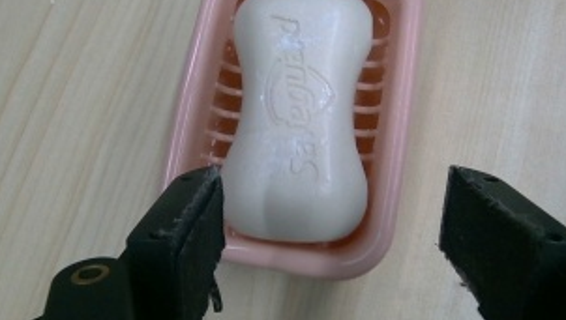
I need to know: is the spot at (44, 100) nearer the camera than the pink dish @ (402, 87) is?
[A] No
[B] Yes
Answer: [A] No
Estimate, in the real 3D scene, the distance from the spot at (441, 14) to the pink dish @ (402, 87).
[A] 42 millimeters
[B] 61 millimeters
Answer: [B] 61 millimeters
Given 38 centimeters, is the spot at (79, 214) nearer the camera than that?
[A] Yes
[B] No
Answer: [A] Yes
